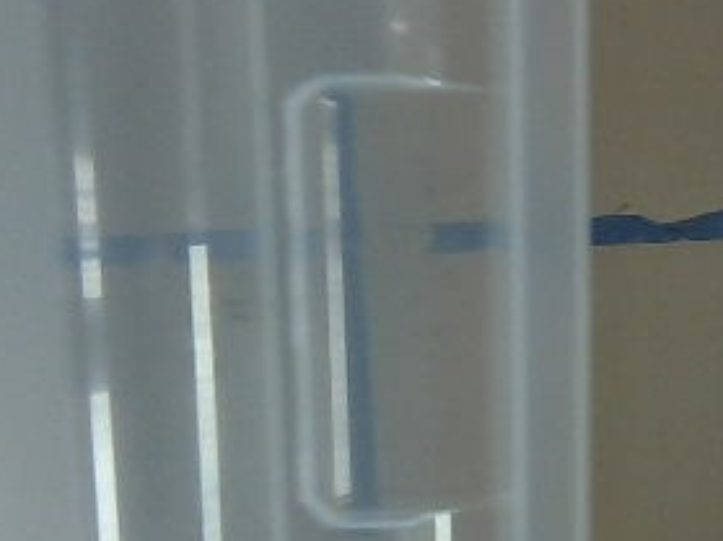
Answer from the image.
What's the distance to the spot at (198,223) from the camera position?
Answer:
About 16.4 inches
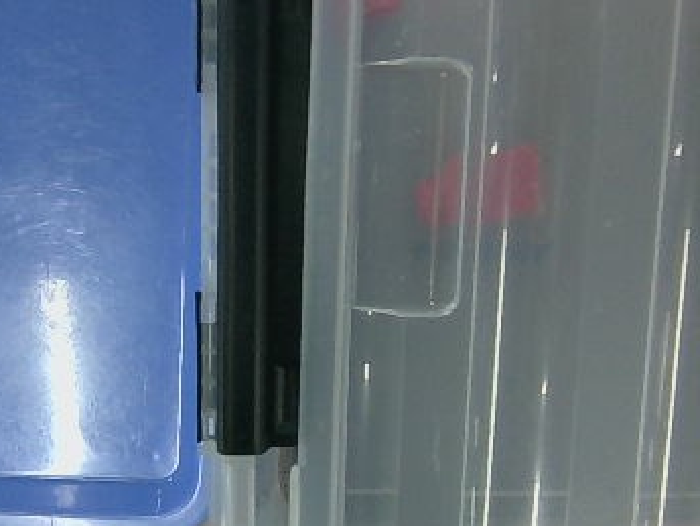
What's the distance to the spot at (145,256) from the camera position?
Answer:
About 19.0 inches
